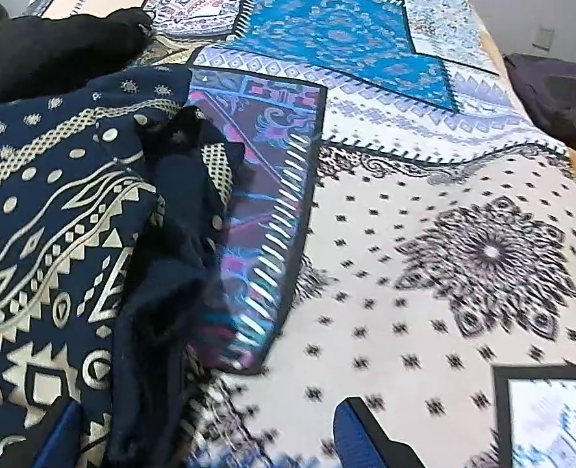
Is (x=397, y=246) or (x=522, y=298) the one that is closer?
(x=522, y=298)

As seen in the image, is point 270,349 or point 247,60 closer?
point 270,349

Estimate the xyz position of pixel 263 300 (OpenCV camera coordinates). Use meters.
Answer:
(-0.011, 0.031, 0.186)

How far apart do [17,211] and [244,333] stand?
4.54 inches

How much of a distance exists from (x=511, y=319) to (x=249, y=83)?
0.898 feet

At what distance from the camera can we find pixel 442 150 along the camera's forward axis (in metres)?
0.313

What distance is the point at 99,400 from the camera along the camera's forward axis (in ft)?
0.333

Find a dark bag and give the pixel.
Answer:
(564, 91)

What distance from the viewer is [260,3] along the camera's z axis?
1.608 ft

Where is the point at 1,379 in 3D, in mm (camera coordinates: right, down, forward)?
(-96, 47, 103)

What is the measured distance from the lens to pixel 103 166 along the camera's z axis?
0.528 feet

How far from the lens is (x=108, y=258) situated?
12.7 cm

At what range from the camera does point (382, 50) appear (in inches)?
17.51

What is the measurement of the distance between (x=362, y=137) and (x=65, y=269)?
0.249 metres

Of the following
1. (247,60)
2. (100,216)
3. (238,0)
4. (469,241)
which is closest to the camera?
(100,216)

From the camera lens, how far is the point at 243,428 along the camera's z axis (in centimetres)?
12.2

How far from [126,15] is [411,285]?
0.377 meters

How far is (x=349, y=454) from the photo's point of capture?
90mm
